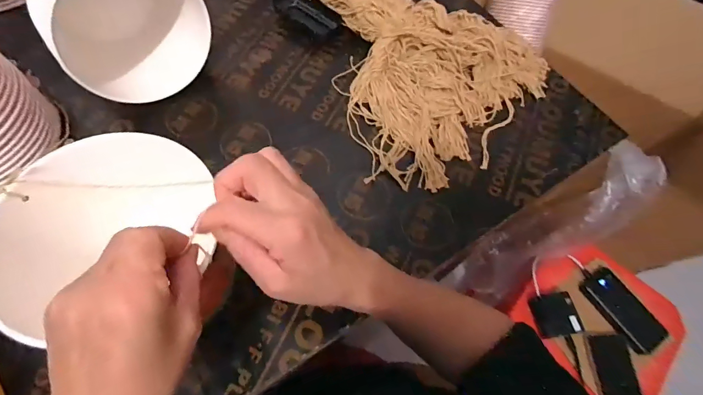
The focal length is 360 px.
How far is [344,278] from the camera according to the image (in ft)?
0.854

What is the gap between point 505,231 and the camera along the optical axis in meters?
0.824

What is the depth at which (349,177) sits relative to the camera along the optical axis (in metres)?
0.450

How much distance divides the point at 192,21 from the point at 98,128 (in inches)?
6.96

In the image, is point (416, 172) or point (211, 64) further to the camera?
point (211, 64)

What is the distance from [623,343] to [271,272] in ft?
2.535

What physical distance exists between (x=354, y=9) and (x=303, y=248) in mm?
418

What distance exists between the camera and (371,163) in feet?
1.496

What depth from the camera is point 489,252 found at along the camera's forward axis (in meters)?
0.836

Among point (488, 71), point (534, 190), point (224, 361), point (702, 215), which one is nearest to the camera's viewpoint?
point (224, 361)

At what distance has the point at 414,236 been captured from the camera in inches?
16.66

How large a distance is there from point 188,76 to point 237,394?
0.388 m

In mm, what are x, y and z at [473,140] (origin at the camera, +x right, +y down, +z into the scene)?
(160, -75, 477)

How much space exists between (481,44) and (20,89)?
1.866 ft

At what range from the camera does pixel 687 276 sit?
31.12 inches

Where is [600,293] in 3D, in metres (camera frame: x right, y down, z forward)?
(0.503, 0.194, 0.735)

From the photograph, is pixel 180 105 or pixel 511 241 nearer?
pixel 180 105

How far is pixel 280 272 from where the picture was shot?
0.247 m

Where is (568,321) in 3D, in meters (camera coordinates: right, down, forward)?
(0.410, 0.234, 0.689)

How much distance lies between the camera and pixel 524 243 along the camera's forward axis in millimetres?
797

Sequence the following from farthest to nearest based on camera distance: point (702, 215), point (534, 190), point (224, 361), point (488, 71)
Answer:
point (702, 215) > point (488, 71) > point (534, 190) > point (224, 361)

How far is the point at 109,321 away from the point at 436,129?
400 millimetres
